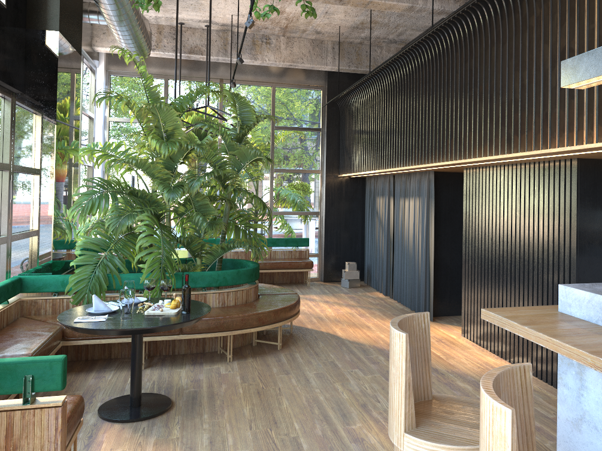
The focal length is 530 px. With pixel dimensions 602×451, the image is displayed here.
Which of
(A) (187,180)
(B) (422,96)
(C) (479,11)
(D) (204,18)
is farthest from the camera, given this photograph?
(D) (204,18)

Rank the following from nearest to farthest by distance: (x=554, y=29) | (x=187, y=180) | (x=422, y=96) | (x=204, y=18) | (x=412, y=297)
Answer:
1. (x=554, y=29)
2. (x=187, y=180)
3. (x=422, y=96)
4. (x=412, y=297)
5. (x=204, y=18)

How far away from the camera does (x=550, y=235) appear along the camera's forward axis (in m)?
4.64

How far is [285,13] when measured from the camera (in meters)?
7.99

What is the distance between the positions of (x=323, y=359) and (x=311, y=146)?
18.2 feet

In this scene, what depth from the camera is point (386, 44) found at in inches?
371

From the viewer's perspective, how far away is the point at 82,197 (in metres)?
5.68

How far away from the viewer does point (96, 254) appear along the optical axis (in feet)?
18.3

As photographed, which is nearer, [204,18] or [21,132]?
[21,132]

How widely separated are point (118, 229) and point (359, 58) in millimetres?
5730

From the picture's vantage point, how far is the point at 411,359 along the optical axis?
251cm

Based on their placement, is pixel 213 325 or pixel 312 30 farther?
pixel 312 30

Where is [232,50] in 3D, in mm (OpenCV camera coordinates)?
(-1175, -2996, 9063)

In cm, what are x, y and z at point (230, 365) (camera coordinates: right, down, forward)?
(-67, 136, 539)

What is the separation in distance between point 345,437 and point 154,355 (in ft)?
8.68

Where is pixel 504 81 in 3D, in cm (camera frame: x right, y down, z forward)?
(180, -127, 450)

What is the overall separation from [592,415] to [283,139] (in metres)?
8.18

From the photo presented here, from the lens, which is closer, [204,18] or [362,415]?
[362,415]

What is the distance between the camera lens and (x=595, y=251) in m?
4.35

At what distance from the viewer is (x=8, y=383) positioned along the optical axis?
2802 millimetres

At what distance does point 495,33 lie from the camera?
4.56m

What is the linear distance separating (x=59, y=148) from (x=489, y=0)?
448 cm

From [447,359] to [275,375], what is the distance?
1784mm
